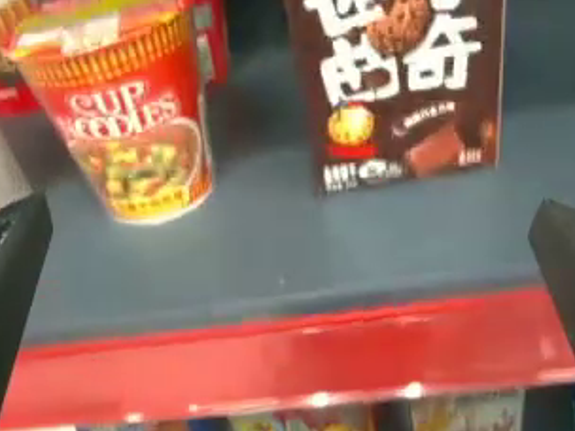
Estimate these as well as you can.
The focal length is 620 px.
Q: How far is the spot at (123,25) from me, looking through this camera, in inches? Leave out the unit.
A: 10.7
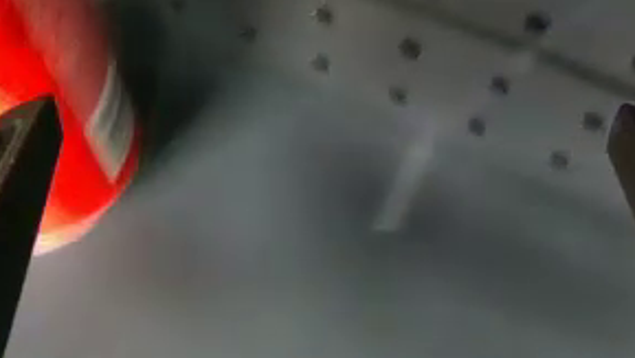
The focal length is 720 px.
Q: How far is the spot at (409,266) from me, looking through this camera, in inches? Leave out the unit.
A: 9.1
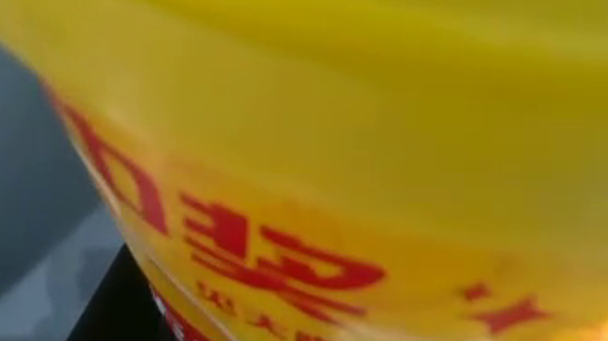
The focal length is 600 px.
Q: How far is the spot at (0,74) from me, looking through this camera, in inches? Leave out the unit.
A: 13.0
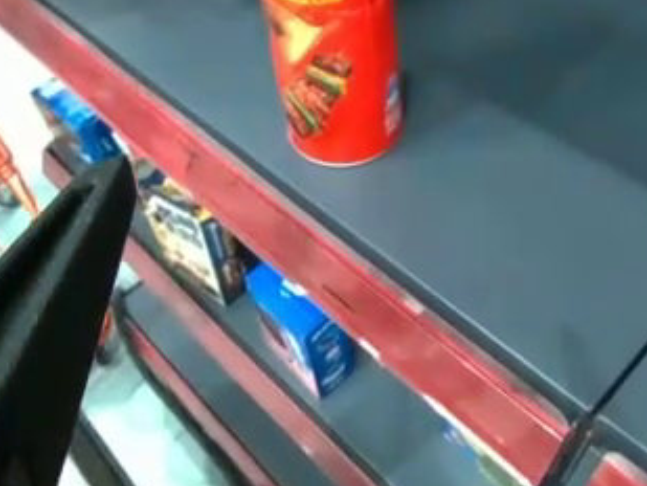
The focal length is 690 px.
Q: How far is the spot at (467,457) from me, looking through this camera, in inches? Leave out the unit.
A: 25.5
